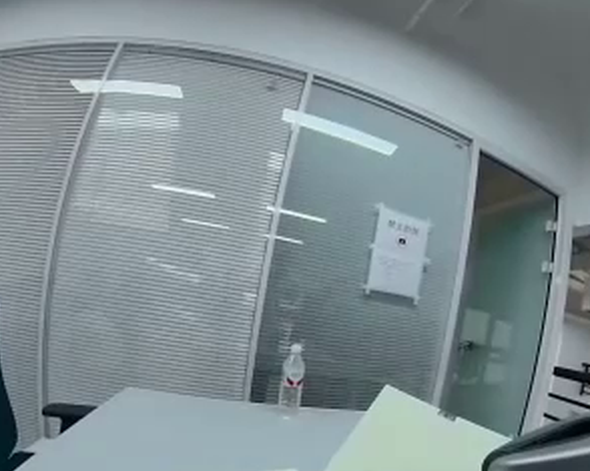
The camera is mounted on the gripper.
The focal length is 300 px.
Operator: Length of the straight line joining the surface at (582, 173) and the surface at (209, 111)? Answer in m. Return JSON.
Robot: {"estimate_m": 2.80}
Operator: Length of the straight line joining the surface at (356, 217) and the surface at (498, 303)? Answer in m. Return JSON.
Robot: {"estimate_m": 1.34}
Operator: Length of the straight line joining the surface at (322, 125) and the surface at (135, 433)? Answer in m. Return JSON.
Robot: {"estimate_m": 1.61}
